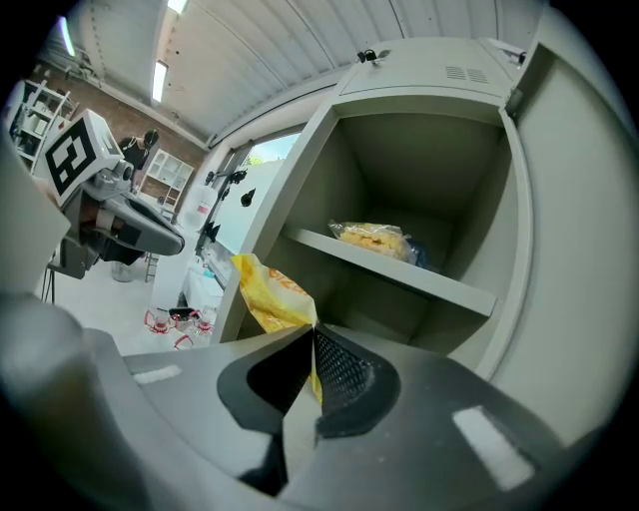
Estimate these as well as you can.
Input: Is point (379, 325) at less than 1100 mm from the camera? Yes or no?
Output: Yes.
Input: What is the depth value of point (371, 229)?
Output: Approx. 179 mm.
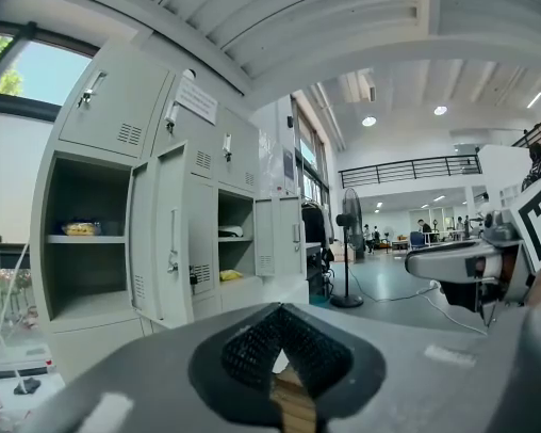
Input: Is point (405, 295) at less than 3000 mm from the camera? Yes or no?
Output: Yes.
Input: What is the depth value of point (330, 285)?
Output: Approx. 1975 mm.
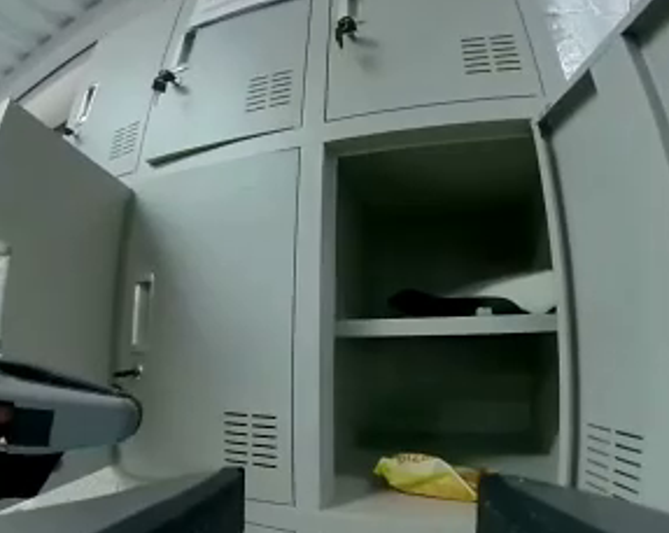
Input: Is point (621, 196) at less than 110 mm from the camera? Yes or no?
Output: No.
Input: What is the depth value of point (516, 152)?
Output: Approx. 400 mm.
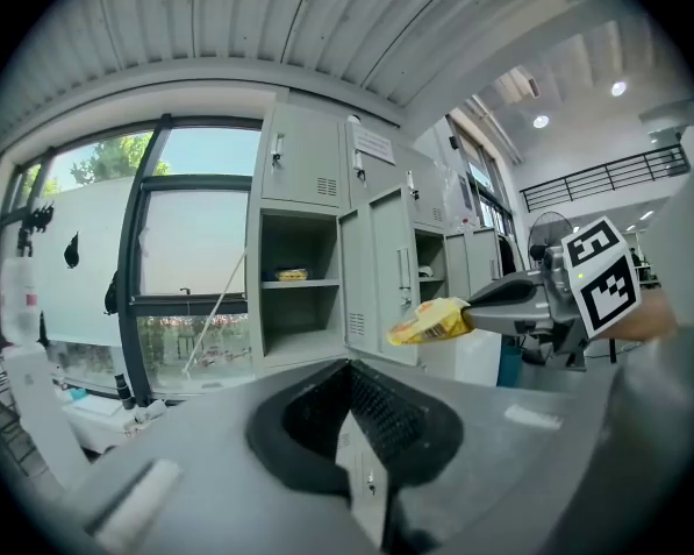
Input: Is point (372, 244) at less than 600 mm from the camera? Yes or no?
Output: Yes.
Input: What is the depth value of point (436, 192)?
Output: Approx. 805 mm.
